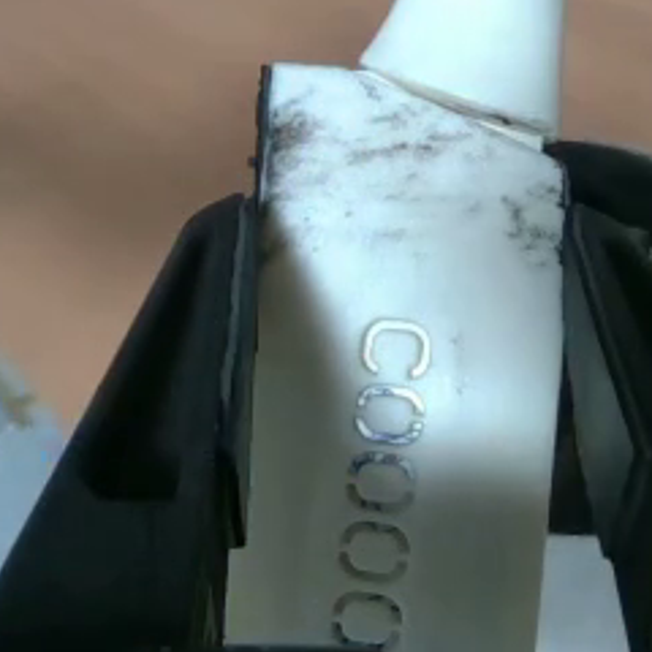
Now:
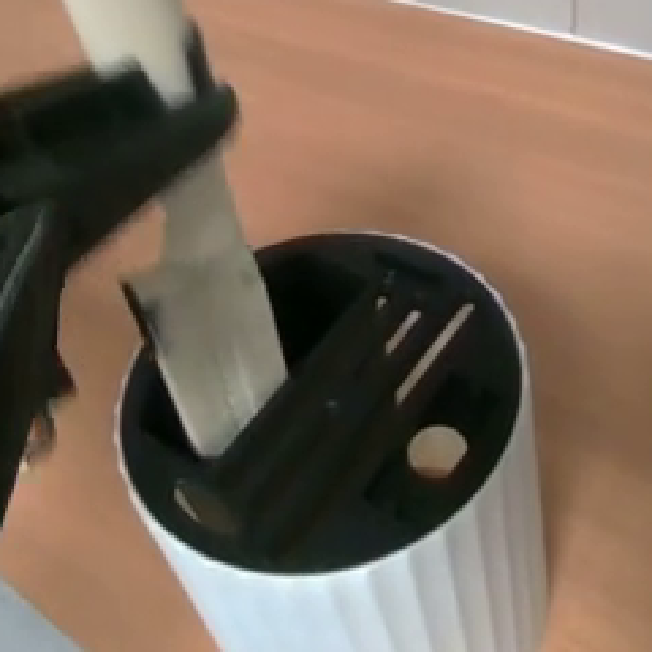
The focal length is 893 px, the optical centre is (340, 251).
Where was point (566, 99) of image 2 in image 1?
out of view
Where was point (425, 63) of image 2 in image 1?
out of view
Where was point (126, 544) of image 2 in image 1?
hidden
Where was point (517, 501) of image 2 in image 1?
out of view
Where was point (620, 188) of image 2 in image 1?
out of view
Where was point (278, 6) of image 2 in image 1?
out of view
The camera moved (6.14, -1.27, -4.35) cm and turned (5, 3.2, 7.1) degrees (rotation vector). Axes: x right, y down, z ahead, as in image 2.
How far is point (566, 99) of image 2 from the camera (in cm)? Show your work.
Same point in image 1: out of view, so can't triangulate
Estimated depth: about 71.4 cm
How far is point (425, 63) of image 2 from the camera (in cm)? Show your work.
Same point in image 1: out of view, so can't triangulate
Estimated depth: about 78.5 cm
